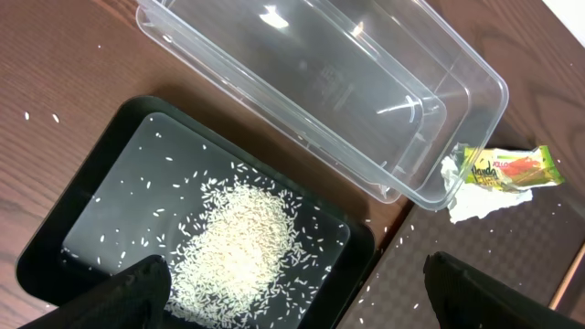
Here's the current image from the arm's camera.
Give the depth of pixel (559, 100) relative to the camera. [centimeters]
40.5 cm
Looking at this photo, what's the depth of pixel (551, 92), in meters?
0.401 m
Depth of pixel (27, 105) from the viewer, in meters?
0.258 m
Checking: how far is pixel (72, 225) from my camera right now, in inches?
10.5 in
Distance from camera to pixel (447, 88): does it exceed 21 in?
No
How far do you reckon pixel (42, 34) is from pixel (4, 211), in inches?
6.3 in
